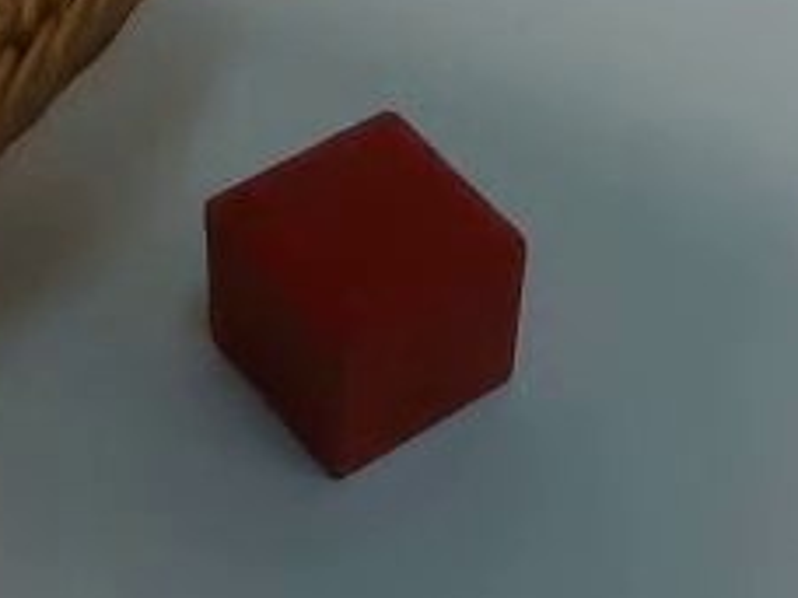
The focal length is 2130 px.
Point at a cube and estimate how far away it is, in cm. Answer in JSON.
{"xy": [369, 288], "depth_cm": 43.8}
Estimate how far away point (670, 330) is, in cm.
49.8
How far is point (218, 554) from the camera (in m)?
0.455
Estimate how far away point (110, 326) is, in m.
0.496
